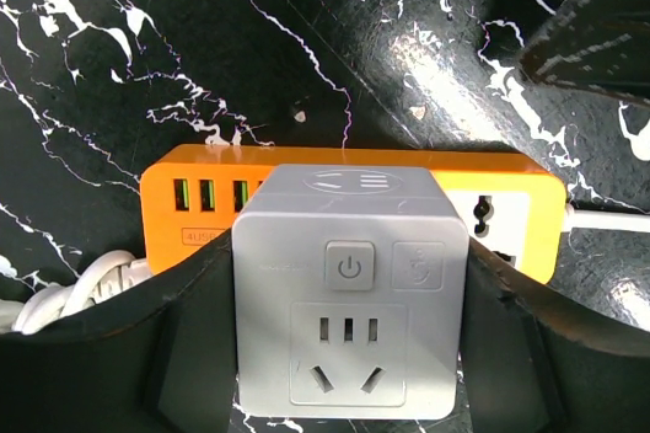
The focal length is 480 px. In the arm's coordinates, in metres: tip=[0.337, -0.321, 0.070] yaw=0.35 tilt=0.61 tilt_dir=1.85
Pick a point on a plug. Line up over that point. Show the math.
Plug: at (350, 252)
Where the gripper would land: (353, 245)
Error right in the picture ~ -0.002 m
Error up in the picture ~ 0.010 m
Picture right, in the arm's axes = (cos(yaw), sin(yaw)) = (cos(0.35), sin(0.35)) = (0.939, 0.343)
Picture up, in the arm's axes = (-sin(yaw), cos(yaw)) = (-0.343, 0.939)
Move = error right * picture right + error up * picture up = -0.002 * (0.939, 0.343) + 0.010 * (-0.343, 0.939) = (-0.005, 0.009) m
Target = tip + move = (0.337, -0.321) + (-0.005, 0.009) = (0.332, -0.312) m
Length of the move = sqrt((-0.005)**2 + 0.009**2) = 0.010 m
Already lined up (within 0.02 m)? 0.010 < 0.02, so yes
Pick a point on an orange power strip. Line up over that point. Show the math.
Orange power strip: at (194, 191)
Where the gripper would land: (353, 245)
Error right in the picture ~ -0.057 m
Error up in the picture ~ 0.008 m
Picture right, in the arm's axes = (cos(yaw), sin(yaw)) = (cos(0.35), sin(0.35)) = (0.939, 0.343)
Picture up, in the arm's axes = (-sin(yaw), cos(yaw)) = (-0.343, 0.939)
Move = error right * picture right + error up * picture up = -0.057 * (0.939, 0.343) + 0.008 * (-0.343, 0.939) = (-0.056, -0.012) m
Target = tip + move = (0.337, -0.321) + (-0.056, -0.012) = (0.281, -0.333) m
Length of the move = sqrt((-0.056)**2 + (-0.012)**2) = 0.057 m
Already lined up (within 0.02 m)? 0.057 >= 0.02, so no
